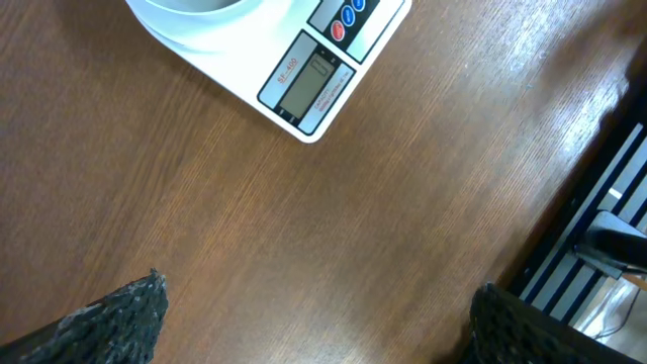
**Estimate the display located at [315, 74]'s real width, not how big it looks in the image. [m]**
0.021 m

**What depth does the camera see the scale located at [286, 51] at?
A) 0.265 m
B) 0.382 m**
A

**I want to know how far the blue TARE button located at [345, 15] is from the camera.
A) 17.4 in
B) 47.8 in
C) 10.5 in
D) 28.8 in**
C

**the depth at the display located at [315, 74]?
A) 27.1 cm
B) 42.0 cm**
A

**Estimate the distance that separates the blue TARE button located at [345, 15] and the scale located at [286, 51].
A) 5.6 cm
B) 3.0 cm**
A

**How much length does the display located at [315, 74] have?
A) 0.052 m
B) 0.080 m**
A

